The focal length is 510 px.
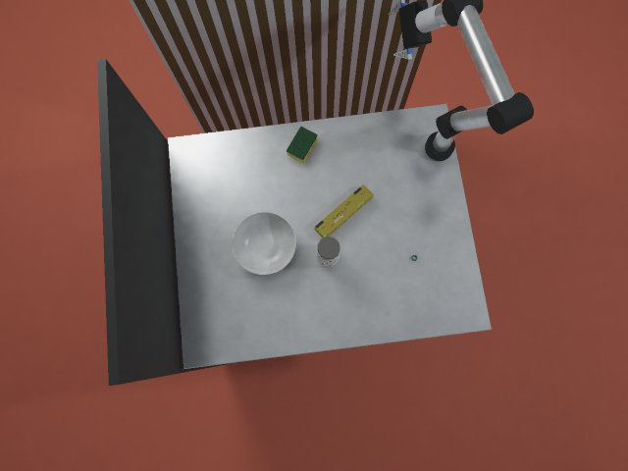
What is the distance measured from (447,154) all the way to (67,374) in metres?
1.832

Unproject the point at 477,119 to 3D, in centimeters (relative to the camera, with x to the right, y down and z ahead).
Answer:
(38.6, -27.5, 119.9)

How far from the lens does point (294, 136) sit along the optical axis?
1.530 metres

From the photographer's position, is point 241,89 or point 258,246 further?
point 241,89

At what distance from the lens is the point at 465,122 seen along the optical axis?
1.259 meters

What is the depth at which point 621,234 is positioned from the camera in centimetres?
230.1

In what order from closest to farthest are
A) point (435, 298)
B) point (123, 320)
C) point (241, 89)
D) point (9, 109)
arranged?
point (123, 320) < point (435, 298) < point (241, 89) < point (9, 109)

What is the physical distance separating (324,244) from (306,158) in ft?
1.059

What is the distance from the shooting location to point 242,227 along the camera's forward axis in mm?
1472

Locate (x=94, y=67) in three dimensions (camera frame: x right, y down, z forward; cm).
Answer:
(-108.9, -83.5, 252.1)

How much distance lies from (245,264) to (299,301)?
0.188 m

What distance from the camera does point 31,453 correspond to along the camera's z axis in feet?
7.017

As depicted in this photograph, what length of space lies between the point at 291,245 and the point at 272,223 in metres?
0.092

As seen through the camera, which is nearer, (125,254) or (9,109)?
(125,254)

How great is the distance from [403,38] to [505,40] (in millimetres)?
1404

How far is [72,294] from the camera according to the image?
7.481 ft

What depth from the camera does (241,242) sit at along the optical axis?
1479 millimetres

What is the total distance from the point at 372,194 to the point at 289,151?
0.913 feet

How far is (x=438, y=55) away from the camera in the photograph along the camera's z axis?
2.506m

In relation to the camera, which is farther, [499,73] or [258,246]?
[258,246]

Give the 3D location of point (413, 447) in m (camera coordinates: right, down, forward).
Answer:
(0.416, 0.887, 2.121)

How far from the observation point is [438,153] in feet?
4.965

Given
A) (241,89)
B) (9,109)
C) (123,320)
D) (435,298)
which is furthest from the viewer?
(9,109)
